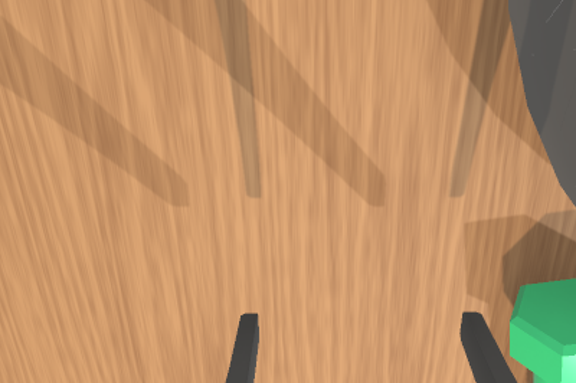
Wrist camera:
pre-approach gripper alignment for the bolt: right 5 centimetres, then down 1 centimetre
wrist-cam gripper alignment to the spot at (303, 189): left 1 centimetre, then up 2 centimetres
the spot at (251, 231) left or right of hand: left
